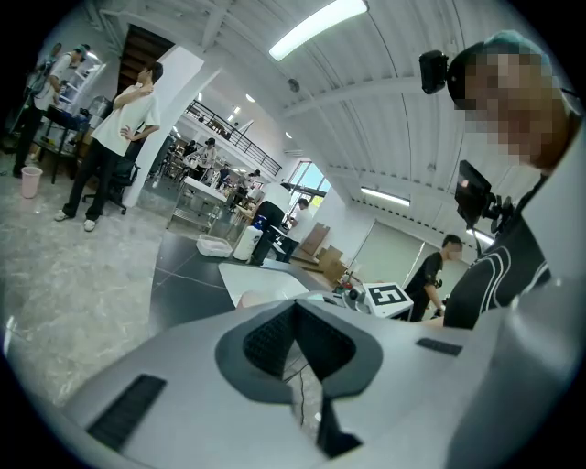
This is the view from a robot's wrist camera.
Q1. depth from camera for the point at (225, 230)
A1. 2470 millimetres

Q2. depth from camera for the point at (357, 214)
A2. 4132 millimetres

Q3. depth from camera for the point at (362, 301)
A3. 197 millimetres

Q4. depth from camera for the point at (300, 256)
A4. 3972 millimetres

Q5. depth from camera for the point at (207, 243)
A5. 433 millimetres

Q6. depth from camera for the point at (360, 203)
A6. 4146 millimetres

